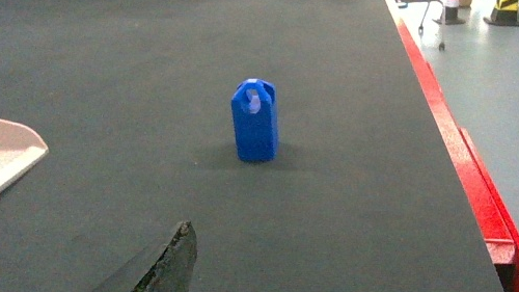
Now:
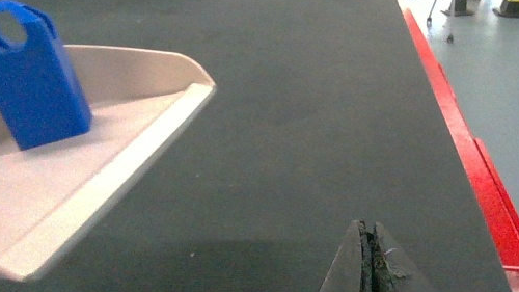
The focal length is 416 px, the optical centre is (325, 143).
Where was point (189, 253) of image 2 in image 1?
hidden
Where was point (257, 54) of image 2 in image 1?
[252, 55]
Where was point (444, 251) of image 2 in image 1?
[430, 227]
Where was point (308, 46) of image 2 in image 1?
[301, 47]
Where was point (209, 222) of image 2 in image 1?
[207, 204]
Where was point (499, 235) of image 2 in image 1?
[482, 212]
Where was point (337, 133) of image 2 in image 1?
[329, 125]
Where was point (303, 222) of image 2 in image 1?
[297, 203]
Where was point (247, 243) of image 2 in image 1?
[244, 221]
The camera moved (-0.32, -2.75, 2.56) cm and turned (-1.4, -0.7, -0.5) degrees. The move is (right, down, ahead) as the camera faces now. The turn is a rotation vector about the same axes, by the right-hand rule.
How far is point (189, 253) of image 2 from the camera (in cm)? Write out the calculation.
In image 1: hidden, so can't triangulate
Depth ~ 38.3 cm
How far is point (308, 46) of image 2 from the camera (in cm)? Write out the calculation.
In image 1: (301, 47)
Lens distortion: small
With the camera's turn undone = (301, 47) rotated by (1.4, 0.7, 0.5) degrees = (307, 36)
Shift in y = 36 - 46 = -10 px
Pixels from centre = 36 - 143 = -107 px
Depth = (focal length * move down - pixels from centre * move ahead) / shift = (416 * (-2.75) - (-107) * 2.56) / (-10) = (-1144 - (-273.92)) / (-10) = -870.08 / (-10) = 87.0 cm
